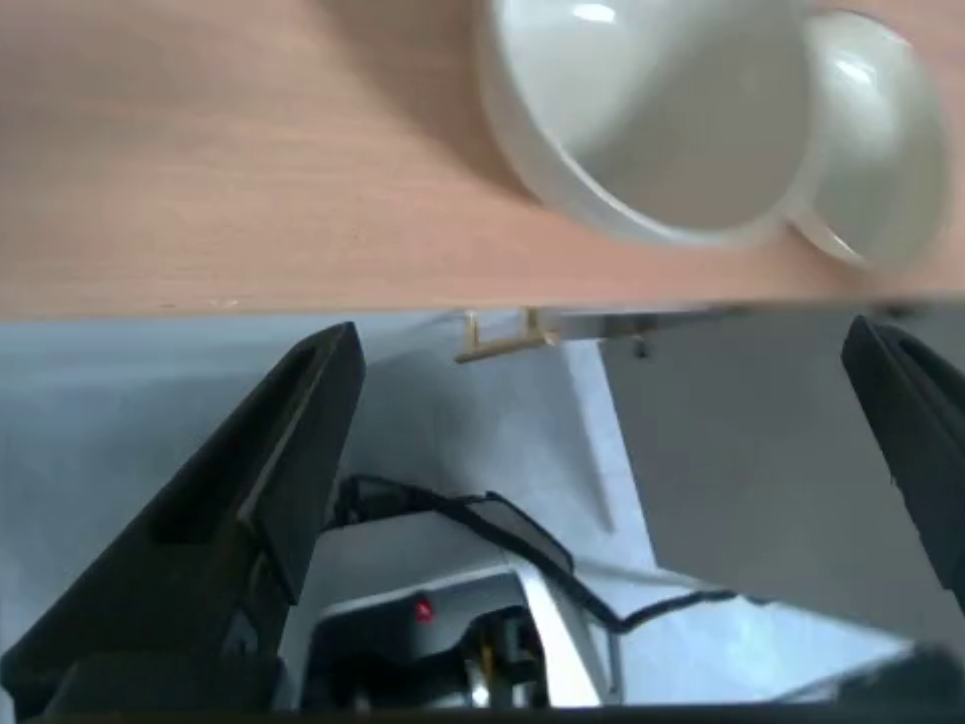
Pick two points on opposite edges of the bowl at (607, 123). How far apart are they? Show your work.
Physical size ~ 12.6 cm
Endpoints: (489, 123), (813, 123)
Size in pixels = 813 - 489 = 324 px
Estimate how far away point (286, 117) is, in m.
0.212
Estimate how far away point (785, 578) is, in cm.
81.6
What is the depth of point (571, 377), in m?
1.143
